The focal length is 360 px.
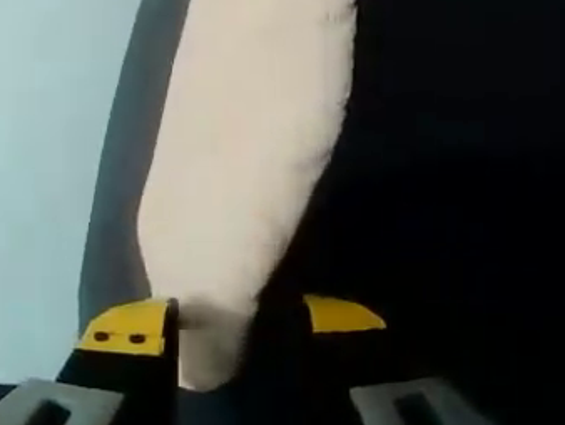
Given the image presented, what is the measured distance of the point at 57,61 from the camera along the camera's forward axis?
0.384 meters

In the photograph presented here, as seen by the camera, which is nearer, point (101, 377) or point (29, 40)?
point (101, 377)

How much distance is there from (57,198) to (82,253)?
0.304ft

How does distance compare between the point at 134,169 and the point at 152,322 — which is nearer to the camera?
the point at 152,322

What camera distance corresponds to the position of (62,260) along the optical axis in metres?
0.450

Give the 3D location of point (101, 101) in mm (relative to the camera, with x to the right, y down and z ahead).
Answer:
(-259, -153, 440)

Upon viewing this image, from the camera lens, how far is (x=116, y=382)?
7.1cm

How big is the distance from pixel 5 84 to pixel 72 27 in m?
0.128

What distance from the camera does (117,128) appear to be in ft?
1.224

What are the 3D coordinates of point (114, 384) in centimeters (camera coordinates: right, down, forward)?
(-3.7, 4.2, 7.0)

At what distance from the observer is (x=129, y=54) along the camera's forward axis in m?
0.393

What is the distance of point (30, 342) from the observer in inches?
17.00

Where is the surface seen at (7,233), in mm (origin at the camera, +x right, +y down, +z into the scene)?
(-379, 50, 389)

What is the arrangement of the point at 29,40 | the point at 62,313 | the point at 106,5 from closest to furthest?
1. the point at 29,40
2. the point at 106,5
3. the point at 62,313

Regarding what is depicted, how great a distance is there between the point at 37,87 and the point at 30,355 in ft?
1.386

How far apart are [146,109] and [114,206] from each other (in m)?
0.112

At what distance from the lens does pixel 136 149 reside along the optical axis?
0.961ft

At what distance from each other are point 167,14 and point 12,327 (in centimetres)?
50.2

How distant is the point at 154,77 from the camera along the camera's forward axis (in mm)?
280

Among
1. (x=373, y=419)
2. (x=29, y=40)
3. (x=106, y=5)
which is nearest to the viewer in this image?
(x=373, y=419)

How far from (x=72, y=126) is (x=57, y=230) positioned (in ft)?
0.504

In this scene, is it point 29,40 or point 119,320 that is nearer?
point 119,320

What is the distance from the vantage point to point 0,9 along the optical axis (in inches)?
12.04
